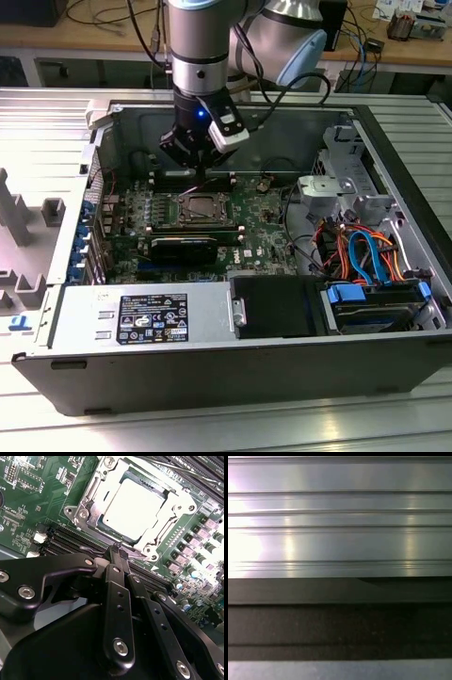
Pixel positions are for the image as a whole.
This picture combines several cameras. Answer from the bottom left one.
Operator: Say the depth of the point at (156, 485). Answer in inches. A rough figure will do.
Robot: 6 in
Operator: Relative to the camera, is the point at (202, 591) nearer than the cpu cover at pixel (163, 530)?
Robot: No
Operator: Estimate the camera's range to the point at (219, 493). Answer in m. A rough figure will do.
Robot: 0.16 m
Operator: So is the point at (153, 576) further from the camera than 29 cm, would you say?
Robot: No
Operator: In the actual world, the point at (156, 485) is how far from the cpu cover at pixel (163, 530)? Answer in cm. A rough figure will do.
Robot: 4 cm
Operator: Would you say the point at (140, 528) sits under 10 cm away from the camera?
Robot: No
